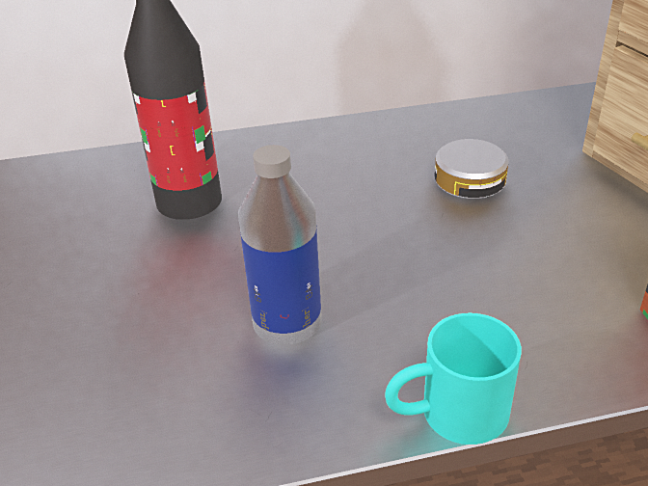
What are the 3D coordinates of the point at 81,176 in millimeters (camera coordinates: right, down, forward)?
(-296, -81, 941)

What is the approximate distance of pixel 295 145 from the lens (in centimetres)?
98.2

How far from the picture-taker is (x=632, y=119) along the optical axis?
841 millimetres

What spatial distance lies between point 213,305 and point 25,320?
7.09 inches

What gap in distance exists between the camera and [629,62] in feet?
2.686

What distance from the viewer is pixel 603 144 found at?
0.894 m

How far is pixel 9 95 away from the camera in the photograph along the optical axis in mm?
1132

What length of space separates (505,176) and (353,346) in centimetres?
30.9

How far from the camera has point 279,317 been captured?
0.683 m

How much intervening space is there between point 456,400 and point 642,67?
452mm

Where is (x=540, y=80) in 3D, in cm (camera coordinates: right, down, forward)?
(37.6, -28.2, 130.4)

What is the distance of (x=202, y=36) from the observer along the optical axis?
1.135 metres

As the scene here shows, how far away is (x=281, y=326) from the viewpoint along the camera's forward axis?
689 millimetres

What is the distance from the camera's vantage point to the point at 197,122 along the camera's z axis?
0.802 m

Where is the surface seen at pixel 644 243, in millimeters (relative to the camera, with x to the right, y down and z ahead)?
(343, 1, 799)
